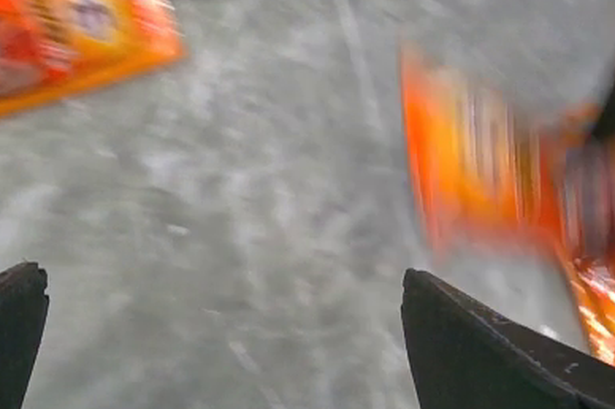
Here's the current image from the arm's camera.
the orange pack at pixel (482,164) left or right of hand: right
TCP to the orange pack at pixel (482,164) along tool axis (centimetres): 10.0
